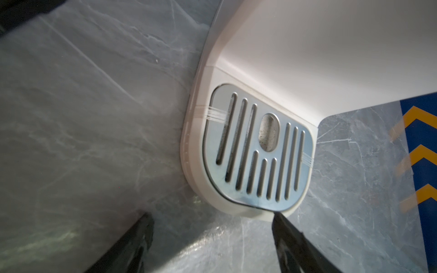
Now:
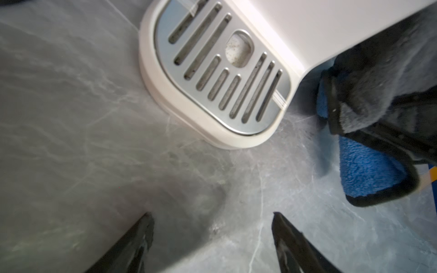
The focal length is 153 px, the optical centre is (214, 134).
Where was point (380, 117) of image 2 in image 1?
moved
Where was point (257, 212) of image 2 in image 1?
[238, 263]
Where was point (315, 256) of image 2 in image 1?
on the gripper
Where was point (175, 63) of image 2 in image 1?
moved
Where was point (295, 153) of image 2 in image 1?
hidden
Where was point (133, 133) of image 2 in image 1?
[97, 193]
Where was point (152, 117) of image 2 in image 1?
[120, 173]
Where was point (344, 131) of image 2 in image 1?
moved
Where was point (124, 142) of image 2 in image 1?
[86, 204]
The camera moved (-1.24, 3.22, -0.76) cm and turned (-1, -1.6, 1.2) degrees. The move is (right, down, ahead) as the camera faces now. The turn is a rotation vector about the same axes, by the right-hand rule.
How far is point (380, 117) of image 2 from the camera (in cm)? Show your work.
Match in image 1: it moved, so can't triangulate
Estimated depth: about 11.3 cm
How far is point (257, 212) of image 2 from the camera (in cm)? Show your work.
Match in image 1: (238, 263)
Lens distortion: small, but non-square pixels can throw off triangulation
Estimated depth: about 13.2 cm
